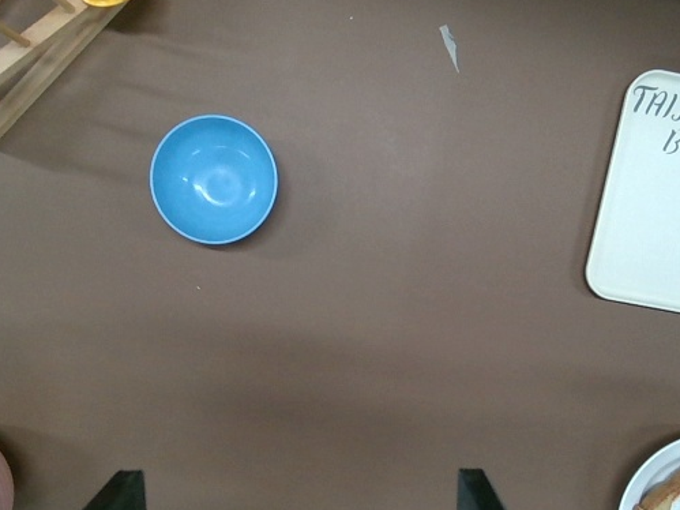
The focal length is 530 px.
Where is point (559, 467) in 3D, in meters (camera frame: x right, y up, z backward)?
(0.268, -0.259, -0.630)

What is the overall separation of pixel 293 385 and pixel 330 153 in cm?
27.3

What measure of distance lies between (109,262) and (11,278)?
0.387ft

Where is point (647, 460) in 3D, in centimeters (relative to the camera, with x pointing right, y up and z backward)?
(36.4, -24.2, -61.0)

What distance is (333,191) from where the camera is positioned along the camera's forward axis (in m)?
0.609

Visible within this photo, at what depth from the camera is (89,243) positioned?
1.995 feet

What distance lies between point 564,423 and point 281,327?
0.360 metres

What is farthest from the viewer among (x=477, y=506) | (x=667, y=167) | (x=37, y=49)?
(x=667, y=167)

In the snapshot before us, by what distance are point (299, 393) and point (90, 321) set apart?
260mm

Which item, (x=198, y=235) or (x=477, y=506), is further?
(x=198, y=235)

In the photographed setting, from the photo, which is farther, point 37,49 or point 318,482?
point 318,482

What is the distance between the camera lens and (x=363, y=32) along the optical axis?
0.599 metres

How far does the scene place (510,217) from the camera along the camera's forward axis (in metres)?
0.613

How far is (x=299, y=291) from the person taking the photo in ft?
2.016

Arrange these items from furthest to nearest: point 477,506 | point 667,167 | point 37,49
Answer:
point 667,167 → point 37,49 → point 477,506

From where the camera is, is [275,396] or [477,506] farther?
[275,396]

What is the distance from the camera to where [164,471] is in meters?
0.625

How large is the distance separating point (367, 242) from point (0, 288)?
432 millimetres

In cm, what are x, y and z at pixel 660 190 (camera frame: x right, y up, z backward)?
(36.9, 7.4, -61.0)

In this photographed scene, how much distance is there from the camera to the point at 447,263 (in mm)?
615

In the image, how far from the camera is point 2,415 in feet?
2.029

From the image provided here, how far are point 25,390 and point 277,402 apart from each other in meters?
0.302

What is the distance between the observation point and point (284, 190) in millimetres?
608
